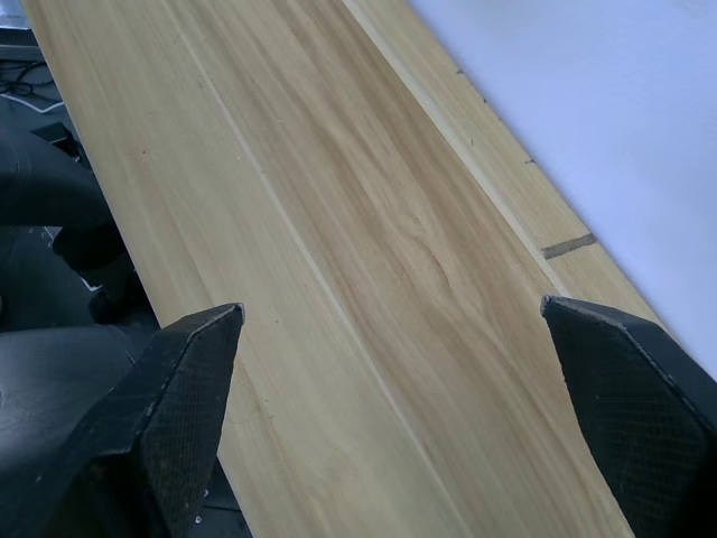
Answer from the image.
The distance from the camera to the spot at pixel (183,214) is twenty-eight centimetres.
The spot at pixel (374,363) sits twenty-five centimetres from the camera.
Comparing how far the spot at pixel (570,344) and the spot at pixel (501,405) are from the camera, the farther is the spot at pixel (501,405).
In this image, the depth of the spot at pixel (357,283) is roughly twenty-seven centimetres.
